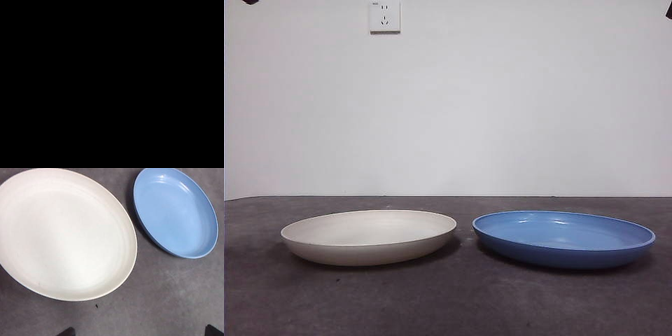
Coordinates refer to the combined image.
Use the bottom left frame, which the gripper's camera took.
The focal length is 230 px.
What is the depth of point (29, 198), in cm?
32.5
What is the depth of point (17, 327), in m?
0.273
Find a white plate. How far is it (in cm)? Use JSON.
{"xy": [60, 231], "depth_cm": 33.5}
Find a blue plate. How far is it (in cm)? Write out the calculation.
Location: (176, 208)
Opposite edges: (137, 175), (212, 249)
Size in the image = √((212 - 137)² + (249 - 175)²) = 105 px
Physical size ≈ 20.1 cm
Distance = focal length × physical size / size in the image = 230 × 20.1 / 105 = 44.0 cm
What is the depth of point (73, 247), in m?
0.338
